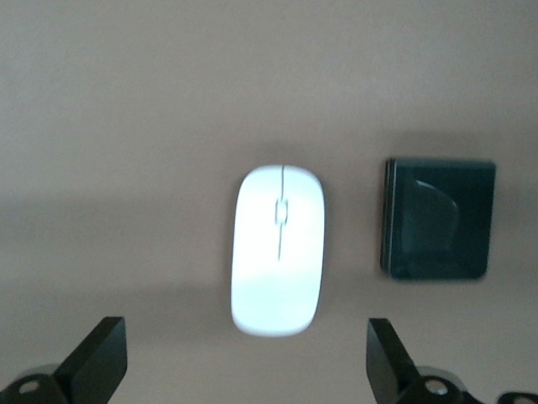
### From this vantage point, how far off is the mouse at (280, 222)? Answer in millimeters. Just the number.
257

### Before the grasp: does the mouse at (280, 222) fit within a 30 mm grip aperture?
no

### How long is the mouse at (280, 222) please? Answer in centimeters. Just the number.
11.3

